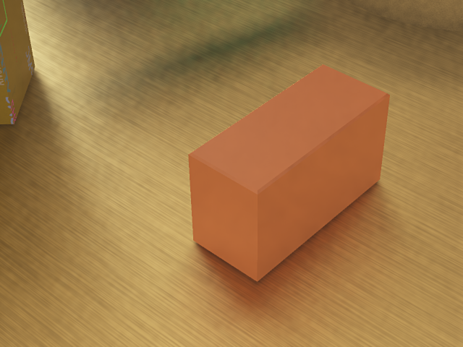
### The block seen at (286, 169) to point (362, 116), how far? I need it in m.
approximately 0.052 meters

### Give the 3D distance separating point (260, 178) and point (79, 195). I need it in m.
approximately 0.113 meters

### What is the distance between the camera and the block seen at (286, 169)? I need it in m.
approximately 0.366 meters

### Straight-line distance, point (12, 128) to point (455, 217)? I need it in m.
approximately 0.234 meters

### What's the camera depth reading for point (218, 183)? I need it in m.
approximately 0.371 meters

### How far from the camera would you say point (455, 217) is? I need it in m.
approximately 0.419 meters

